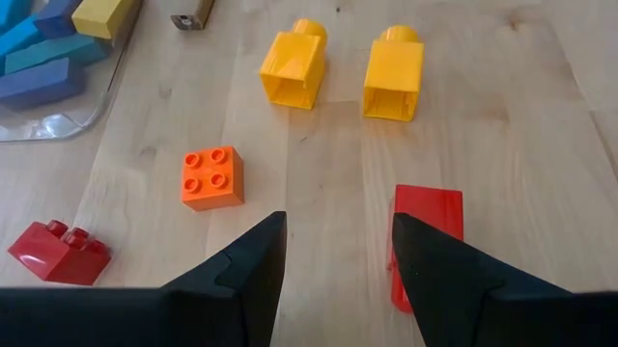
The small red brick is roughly 0.04 m across.
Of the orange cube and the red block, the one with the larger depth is the orange cube.
